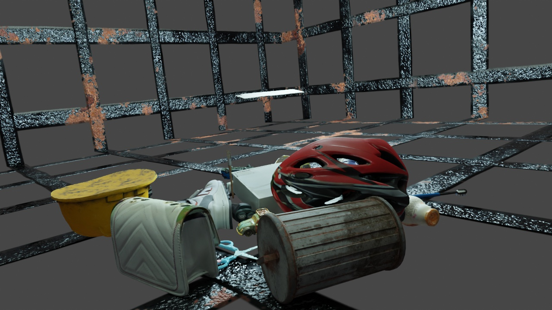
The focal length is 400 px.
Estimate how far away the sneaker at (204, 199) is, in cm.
97.1
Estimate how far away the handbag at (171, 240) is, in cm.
69.4
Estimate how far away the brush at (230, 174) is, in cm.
116.0
